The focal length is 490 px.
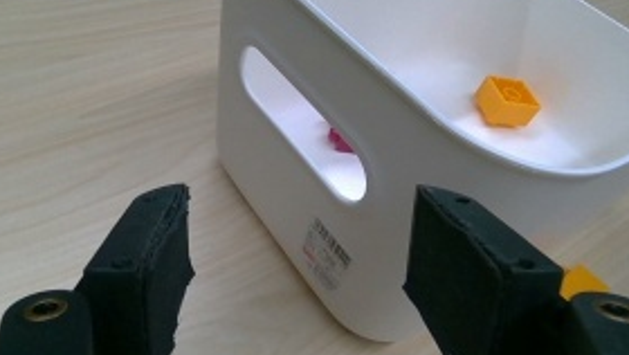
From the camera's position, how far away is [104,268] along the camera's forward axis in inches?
2.73

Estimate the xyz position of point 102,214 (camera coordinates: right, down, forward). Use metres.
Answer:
(-0.119, 0.021, 0.262)

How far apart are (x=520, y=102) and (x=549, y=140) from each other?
3.5cm

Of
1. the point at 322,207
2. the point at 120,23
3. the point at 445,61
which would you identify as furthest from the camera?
the point at 445,61

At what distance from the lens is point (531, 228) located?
15.5cm

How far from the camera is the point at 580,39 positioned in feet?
1.150

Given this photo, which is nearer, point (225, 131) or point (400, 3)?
point (225, 131)

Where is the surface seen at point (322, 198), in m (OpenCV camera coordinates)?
(0.003, 0.009, 0.204)

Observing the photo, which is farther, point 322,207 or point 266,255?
point 266,255

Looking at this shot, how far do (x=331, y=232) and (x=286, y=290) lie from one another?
66mm

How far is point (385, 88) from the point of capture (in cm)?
15.0

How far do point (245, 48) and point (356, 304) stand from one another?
0.123 m

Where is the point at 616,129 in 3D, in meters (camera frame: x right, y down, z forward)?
(0.198, -0.031, 0.345)

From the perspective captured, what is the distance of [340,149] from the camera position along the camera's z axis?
0.323m

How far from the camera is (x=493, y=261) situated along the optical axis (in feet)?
0.250

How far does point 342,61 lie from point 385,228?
0.199ft

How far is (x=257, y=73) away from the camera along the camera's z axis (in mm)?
284

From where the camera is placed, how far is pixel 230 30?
21.6cm

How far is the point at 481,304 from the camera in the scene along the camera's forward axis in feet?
0.257

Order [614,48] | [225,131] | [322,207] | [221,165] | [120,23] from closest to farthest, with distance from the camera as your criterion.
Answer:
[322,207]
[225,131]
[221,165]
[614,48]
[120,23]

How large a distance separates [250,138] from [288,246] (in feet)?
0.192

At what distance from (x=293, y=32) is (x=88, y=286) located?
0.129m

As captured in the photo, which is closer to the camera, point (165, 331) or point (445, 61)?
point (165, 331)
